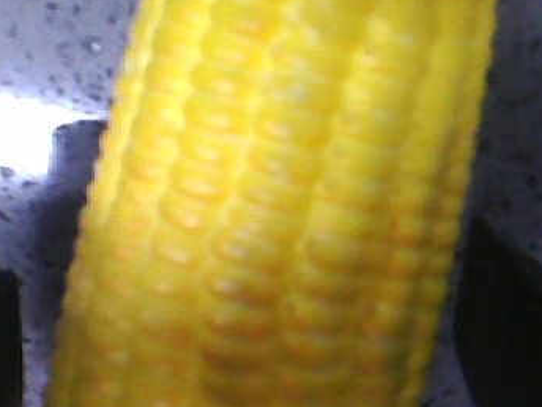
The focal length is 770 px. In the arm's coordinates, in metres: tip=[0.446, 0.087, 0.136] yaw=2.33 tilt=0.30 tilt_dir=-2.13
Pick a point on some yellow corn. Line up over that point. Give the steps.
Yellow corn: pixel (274, 210)
Where the gripper would land: (238, 303)
Offset right in the image ≈ 0.007 m
Offset up in the image ≈ 0.020 m
Image right, in the arm's axes = (cos(yaw), sin(yaw)) = (cos(2.33), sin(2.33)) = (-0.688, 0.725)
Image up, in the arm's axes = (-sin(yaw), cos(yaw)) = (-0.725, -0.688)
Move = offset right × image right + offset up × image up = 0.007 × (-0.688, 0.725) + 0.020 × (-0.725, -0.688) = (-0.019, -0.009) m
New position = tip + move = (0.446, 0.087) + (-0.019, -0.009) = (0.427, 0.078) m
Length of the move = √((-0.019)² + (-0.009)²) = 0.021 m
Lined up before moving (within 0.02 m)? 0.021 ≥ 0.02, so no
